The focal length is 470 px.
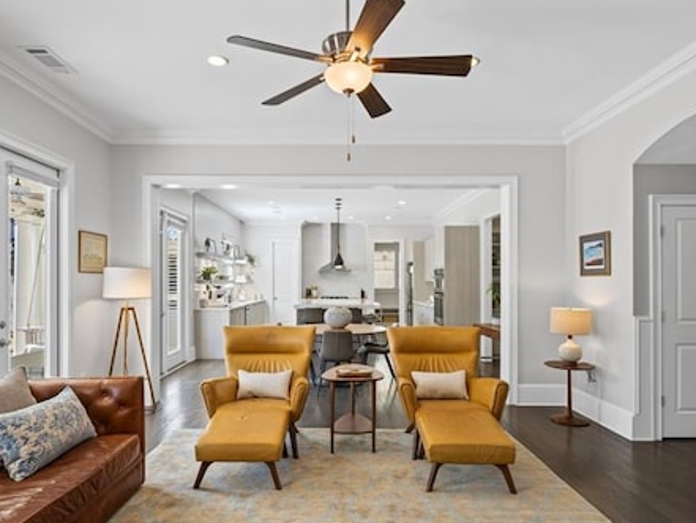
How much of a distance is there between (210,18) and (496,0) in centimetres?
169

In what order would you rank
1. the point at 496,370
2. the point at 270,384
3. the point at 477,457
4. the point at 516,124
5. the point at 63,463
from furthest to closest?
the point at 496,370, the point at 516,124, the point at 270,384, the point at 477,457, the point at 63,463

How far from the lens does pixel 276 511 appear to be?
2703mm

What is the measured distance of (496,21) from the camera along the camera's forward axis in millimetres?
2979

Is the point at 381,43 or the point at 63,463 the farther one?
the point at 381,43

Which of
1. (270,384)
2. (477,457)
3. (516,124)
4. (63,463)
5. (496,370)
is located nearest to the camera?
(63,463)

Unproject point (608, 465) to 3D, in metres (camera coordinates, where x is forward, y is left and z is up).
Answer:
(3.46, -1.91, -1.50)

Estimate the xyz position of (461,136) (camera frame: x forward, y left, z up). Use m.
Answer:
(5.15, -1.22, 1.33)

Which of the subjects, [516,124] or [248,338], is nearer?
[248,338]

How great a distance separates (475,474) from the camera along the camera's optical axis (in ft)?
10.6

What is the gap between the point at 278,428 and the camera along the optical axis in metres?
3.04

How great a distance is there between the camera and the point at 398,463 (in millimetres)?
3434

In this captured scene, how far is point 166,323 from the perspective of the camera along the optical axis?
6733mm

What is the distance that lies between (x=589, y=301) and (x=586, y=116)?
1.79m

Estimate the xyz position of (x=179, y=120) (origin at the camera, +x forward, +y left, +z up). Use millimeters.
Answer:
(4834, 1714, 1418)

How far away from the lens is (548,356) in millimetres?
5128

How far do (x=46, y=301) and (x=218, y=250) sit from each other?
4.97 m

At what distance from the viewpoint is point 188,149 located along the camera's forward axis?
515cm

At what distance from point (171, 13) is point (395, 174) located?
285 cm

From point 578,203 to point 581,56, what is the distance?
6.02 feet

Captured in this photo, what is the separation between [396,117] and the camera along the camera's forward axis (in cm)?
472

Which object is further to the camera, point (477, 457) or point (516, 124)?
point (516, 124)

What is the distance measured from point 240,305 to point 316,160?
14.3ft
